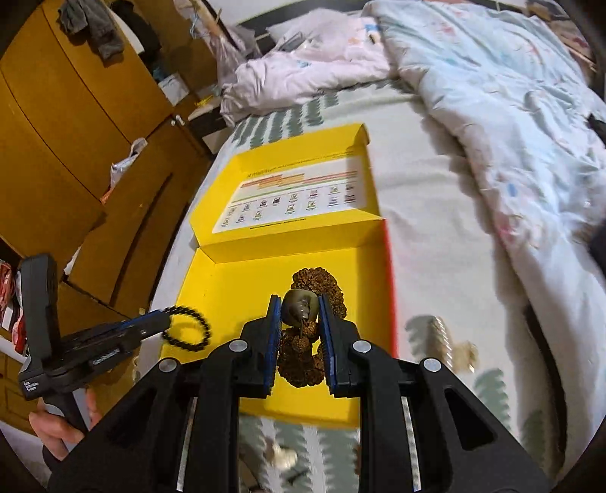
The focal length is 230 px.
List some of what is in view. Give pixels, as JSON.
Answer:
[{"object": "brown seed-bead bracelet", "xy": [303, 357]}]

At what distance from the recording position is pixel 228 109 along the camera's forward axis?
0.851 metres

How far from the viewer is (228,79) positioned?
0.998m

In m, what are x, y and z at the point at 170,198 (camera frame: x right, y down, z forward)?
(-0.718, -0.252, 1.151)

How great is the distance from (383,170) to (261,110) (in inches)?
23.62

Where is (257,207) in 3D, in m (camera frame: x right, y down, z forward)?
(-0.077, -0.066, 0.428)

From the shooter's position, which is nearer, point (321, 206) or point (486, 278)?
point (486, 278)

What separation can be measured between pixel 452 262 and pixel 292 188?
1.001 ft

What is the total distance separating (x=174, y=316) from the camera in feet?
1.090

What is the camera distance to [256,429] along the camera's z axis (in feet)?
0.800

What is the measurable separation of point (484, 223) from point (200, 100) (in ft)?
6.374

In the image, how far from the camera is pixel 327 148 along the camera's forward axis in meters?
0.495

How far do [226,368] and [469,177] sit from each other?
0.452m

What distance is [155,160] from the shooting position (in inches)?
39.73

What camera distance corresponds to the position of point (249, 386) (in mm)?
64

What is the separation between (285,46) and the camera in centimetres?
77.4

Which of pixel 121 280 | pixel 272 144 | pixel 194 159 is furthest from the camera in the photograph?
pixel 194 159

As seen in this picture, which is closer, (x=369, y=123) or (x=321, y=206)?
(x=321, y=206)
